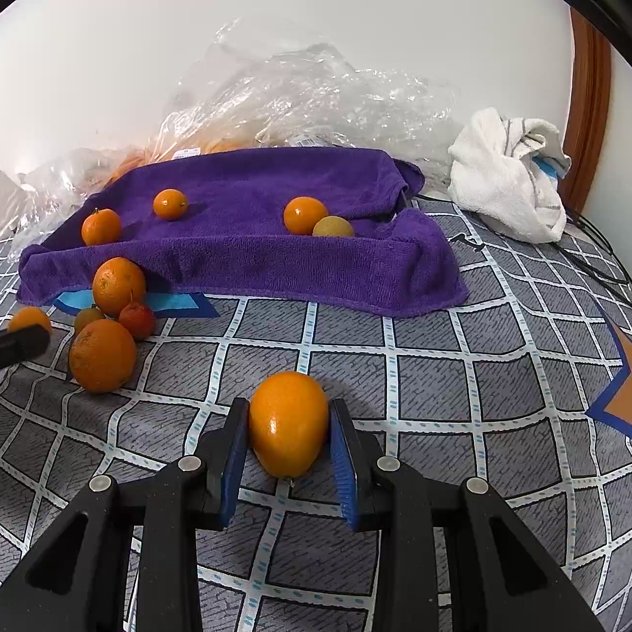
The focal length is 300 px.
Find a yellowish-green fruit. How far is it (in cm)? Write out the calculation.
Location: (333, 227)
Endpoints: (314, 226), (352, 226)
Apparent size = 352 - 314 = 38 px
True size ≈ 2.4 cm
Distance = focal length · true size / apparent size = 300 · 2.4 / 38 = 18.9 cm
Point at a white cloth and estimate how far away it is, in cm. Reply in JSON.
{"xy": [502, 166], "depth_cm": 18.4}
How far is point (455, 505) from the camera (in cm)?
6.1
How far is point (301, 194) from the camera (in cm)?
27.0
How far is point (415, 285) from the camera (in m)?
0.153
